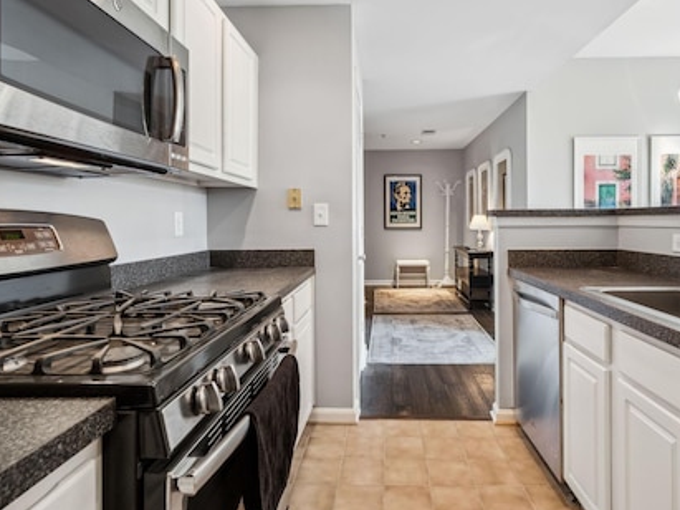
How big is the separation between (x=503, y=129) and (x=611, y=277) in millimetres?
3666

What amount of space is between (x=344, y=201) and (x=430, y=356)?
180 centimetres

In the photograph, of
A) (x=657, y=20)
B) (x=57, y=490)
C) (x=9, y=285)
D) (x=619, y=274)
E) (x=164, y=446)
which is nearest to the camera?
(x=57, y=490)

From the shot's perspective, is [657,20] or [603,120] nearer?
[657,20]

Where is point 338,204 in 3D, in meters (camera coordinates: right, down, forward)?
(0.00, -0.29, 2.59)

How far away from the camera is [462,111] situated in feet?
17.4

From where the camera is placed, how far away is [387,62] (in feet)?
11.7

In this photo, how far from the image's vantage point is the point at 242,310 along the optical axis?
1.32 metres

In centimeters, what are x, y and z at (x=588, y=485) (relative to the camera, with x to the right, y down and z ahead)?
(88, 81, 163)

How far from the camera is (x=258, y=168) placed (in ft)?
8.56

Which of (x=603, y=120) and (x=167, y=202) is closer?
(x=167, y=202)

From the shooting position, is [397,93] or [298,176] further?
[397,93]

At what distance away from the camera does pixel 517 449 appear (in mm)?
2304

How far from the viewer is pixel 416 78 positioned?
4.02 m

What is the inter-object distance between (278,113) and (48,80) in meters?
1.70

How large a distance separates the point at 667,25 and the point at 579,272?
2584 mm

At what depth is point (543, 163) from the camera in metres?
4.30

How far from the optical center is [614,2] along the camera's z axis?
2.43 m

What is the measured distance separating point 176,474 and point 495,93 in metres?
4.57

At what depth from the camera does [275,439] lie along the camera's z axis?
1.22 metres

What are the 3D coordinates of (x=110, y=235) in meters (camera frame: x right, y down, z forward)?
(-0.80, -0.07, 1.70)

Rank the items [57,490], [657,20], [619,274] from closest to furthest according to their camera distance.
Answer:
1. [57,490]
2. [619,274]
3. [657,20]

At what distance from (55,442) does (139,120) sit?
922mm
